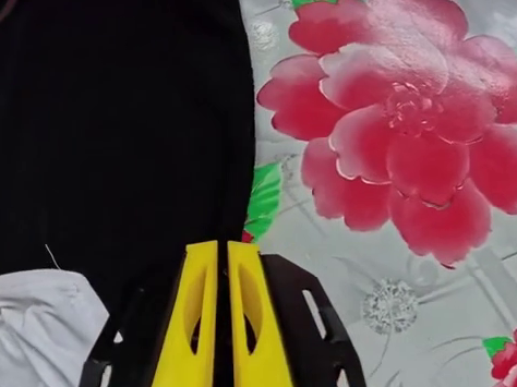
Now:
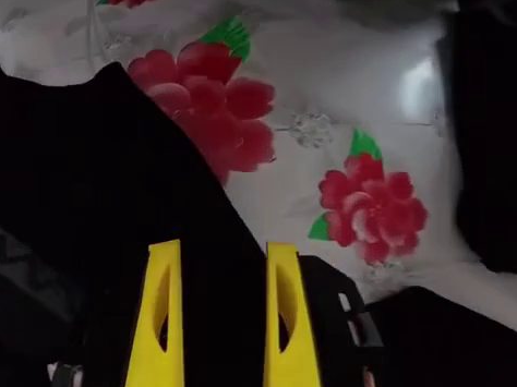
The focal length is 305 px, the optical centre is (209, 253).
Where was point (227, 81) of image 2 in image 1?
out of view
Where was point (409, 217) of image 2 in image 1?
out of view
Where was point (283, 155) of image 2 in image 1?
out of view
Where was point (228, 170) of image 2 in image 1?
out of view
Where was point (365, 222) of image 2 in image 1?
out of view
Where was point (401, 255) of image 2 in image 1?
out of view
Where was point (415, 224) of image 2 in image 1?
out of view
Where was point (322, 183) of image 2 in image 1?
out of view
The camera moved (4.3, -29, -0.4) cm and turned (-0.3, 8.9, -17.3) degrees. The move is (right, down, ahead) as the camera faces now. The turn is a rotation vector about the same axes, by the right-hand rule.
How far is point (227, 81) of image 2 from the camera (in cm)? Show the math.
Same point in image 1: out of view, so can't triangulate
Estimated depth ≈ 21.3 cm
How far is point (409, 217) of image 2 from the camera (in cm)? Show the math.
Same point in image 1: out of view, so can't triangulate
Estimated depth ≈ 18.6 cm
